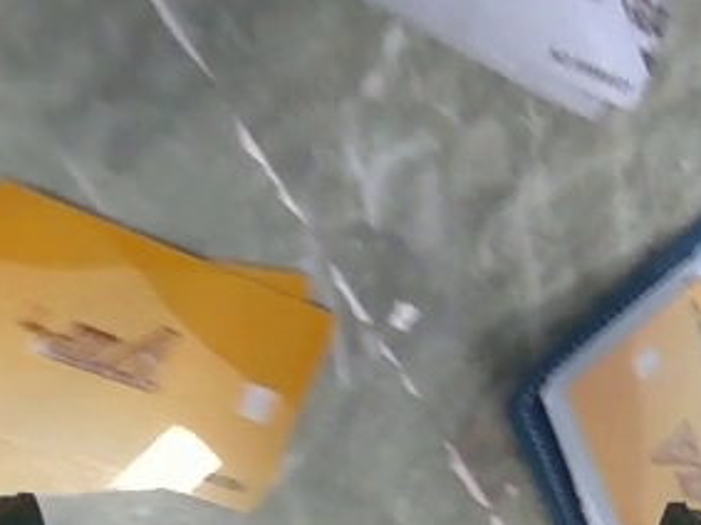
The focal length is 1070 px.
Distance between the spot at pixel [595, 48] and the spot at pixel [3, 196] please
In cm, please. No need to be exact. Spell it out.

fourteen centimetres

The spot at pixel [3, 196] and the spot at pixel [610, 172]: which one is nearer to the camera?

the spot at pixel [3, 196]

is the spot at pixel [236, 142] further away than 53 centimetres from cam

no

